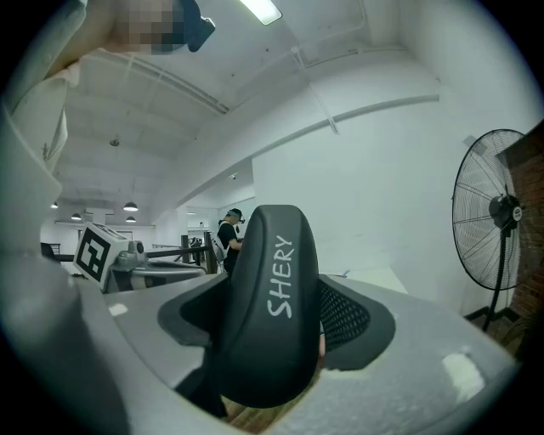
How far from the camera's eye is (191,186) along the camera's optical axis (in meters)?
2.345

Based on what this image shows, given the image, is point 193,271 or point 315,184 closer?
point 193,271

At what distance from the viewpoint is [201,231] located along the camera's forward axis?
414.1cm

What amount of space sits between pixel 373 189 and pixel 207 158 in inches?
95.24

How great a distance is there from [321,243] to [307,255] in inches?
40.89

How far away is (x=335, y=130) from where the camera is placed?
97.0 centimetres

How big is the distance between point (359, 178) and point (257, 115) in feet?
4.761

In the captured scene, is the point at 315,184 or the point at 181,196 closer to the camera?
the point at 315,184

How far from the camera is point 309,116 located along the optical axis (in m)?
1.056

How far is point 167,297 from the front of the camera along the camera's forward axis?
0.045 metres

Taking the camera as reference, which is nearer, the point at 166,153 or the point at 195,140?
the point at 195,140

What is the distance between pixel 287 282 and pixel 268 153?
59.29 inches

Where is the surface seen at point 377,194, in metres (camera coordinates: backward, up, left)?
(-0.801, 0.160, -0.787)

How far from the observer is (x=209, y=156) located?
2.002 meters

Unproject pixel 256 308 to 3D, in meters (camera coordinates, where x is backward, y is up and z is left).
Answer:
(-0.065, -0.054, 0.010)

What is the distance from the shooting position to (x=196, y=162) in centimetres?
228.0

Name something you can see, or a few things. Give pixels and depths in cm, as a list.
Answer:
- black case (272, 306): 6.6 cm

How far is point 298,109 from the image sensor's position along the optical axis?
112.2 cm
